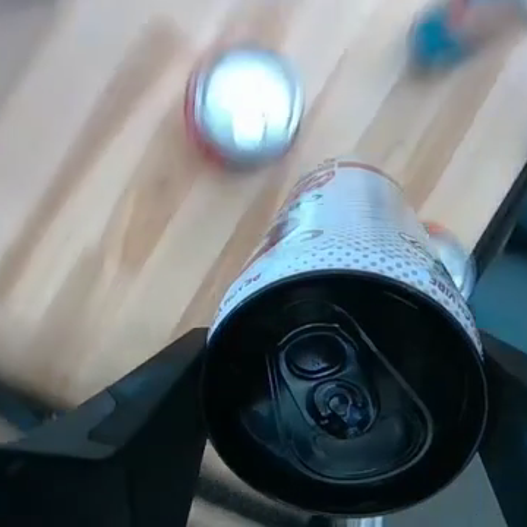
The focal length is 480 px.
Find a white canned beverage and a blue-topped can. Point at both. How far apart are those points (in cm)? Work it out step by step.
White canned beverage: pixel (344, 387), depth ~ 9.3 cm
Blue-topped can: pixel (458, 24), depth ~ 33.0 cm
Offset in the image plane ~ 22.2 cm
Depth offset = 33.0 - 9.3 = 23.7 cm
Distance = sqrt(offset in the image plane**2 + depth offset**2) = sqrt(22.2**2 + 23.7**2) = 32.5 cm
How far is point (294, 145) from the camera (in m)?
0.376
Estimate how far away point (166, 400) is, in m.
0.073
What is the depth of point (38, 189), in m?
0.336
